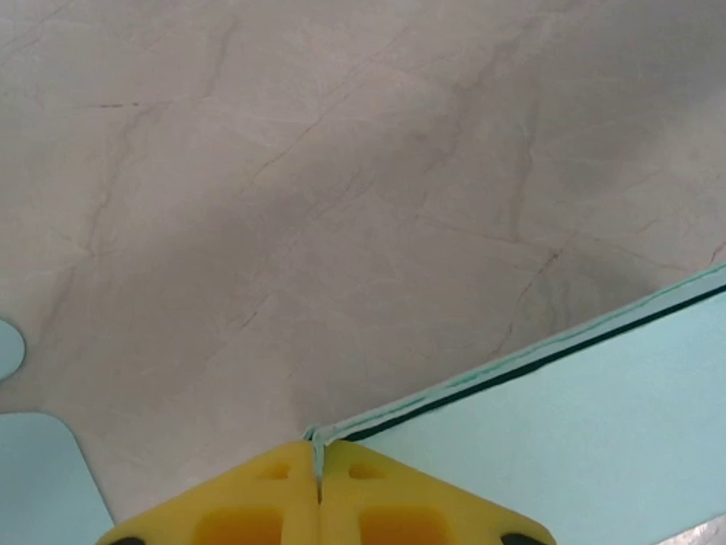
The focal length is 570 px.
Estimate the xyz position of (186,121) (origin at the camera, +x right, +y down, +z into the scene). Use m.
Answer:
(-0.077, -0.066, 0.243)

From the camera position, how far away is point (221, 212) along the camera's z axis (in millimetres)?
234

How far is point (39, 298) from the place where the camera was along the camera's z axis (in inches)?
8.73

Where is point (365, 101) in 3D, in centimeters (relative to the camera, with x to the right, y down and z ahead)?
(0.1, -7.5, 25.0)

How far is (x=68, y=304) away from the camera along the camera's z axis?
222 millimetres

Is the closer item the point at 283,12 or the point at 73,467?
the point at 73,467

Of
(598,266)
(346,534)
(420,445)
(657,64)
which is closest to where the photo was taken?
(346,534)

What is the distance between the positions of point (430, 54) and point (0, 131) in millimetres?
195

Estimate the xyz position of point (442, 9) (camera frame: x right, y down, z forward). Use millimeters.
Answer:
(36, -121, 262)

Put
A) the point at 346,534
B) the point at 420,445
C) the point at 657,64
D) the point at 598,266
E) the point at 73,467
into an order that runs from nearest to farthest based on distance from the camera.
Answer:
the point at 346,534 → the point at 420,445 → the point at 73,467 → the point at 598,266 → the point at 657,64

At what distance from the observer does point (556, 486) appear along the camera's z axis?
110mm

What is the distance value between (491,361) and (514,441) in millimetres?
120

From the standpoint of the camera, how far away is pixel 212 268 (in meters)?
0.229

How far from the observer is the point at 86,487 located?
20.6 centimetres

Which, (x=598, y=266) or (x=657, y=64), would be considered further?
(x=657, y=64)

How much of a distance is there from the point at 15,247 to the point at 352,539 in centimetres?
22.0

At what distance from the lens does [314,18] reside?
258 mm

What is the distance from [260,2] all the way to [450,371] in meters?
0.186

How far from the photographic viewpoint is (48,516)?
203 mm

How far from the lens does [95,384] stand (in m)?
0.216

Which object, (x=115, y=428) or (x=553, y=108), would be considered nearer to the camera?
(x=115, y=428)

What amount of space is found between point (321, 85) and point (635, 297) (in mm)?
157

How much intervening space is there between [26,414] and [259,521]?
18.3 centimetres
